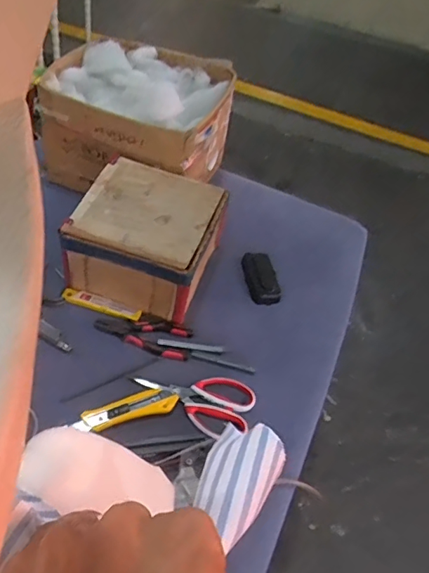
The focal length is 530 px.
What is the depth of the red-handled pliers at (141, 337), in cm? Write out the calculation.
Edges: (98, 318), (186, 360)
Actual span across the view ≈ 15.7 cm
Apparent span = √((186 − 98)² + (360 − 318)²) = 98 px
Depth = focal length × actual span / apparent span = 530 × 15.7 / 98 = 84.9 cm
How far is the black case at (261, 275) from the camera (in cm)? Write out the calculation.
Edges: (251, 252), (268, 305)
Actual span across the view ≈ 10.0 cm
Apparent span = √((268 − 251)² + (305 − 252)²) = 56 px
Depth = focal length × actual span / apparent span = 530 × 10.0 / 56 = 94.6 cm
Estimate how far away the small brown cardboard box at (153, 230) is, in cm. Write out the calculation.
Edges: (61, 224), (200, 282)
Actual span across the view ≈ 25.5 cm
Apparent span = √((200 − 61)² + (282 − 224)²) = 151 px
Depth = focal length × actual span / apparent span = 530 × 25.5 / 151 = 89.5 cm
